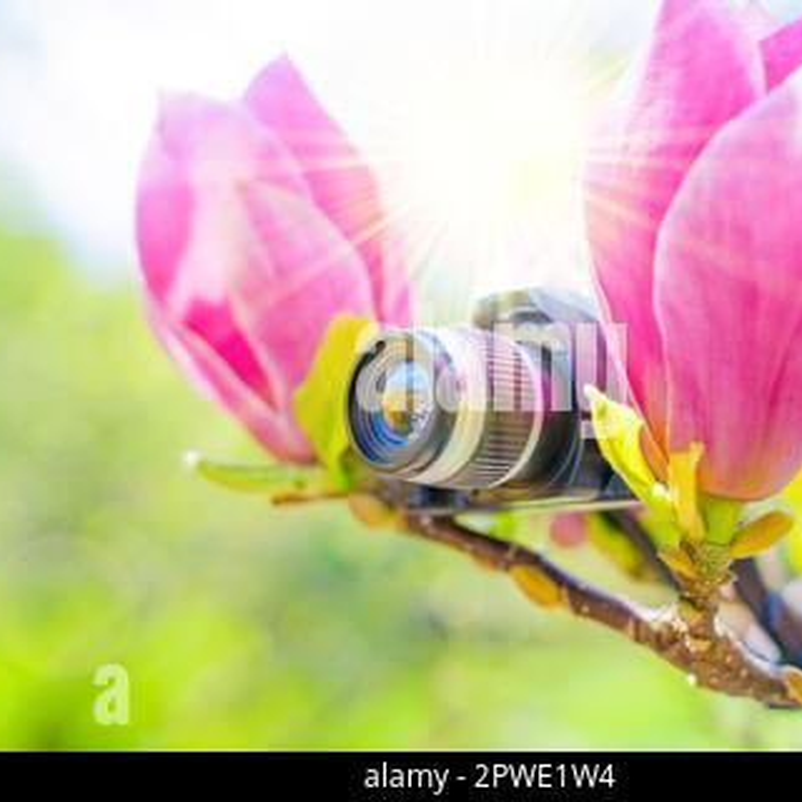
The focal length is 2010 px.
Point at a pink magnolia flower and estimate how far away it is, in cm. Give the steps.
Pixel: (259, 246)
Edge pixels: (254, 81), (279, 457)
Apparent size = √((279 − 254)² + (457 − 81)²) = 377 px
Actual size ≈ 7.5 cm
Distance = focal length × actual size / apparent size = 2010 × 7.5 / 377 = 40.0 cm
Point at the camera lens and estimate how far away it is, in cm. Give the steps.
Pixel: (449, 407)
Edge pixels: (349, 399), (547, 417)
Apparent size = √((547 − 349)² + (417 − 399)²) = 199 px
Actual size ≈ 3.4 cm
Distance = focal length × actual size / apparent size = 2010 × 3.4 / 199 = 34.3 cm
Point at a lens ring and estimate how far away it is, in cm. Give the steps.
Pixel: (397, 404)
Edge pixels: (394, 474), (402, 332)
Apparent size = √((402 − 394)² + (474 − 332)²) = 142 px
Actual size ≈ 2.5 cm
Distance = focal length × actual size / apparent size = 2010 × 2.5 / 142 = 35.4 cm
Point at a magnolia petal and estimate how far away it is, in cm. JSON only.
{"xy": [778, 271], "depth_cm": 32.3}
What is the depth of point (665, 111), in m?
0.32
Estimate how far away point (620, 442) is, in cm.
34.3
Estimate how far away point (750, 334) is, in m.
0.33
